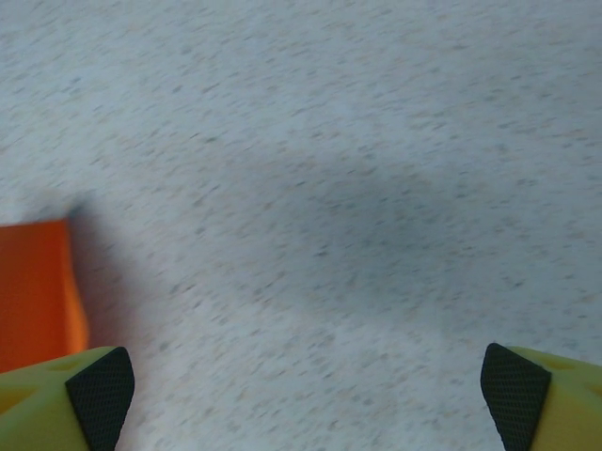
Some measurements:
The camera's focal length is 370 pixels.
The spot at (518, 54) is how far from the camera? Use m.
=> Approximately 0.249 m.
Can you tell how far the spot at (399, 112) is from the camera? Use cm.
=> 24.0 cm, roughly.
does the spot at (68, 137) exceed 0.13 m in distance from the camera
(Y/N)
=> Y.
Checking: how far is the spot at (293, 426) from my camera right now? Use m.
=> Looks like 0.190 m.
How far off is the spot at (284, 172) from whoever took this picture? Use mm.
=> Maybe 231 mm.
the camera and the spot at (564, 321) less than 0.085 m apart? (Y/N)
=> N.
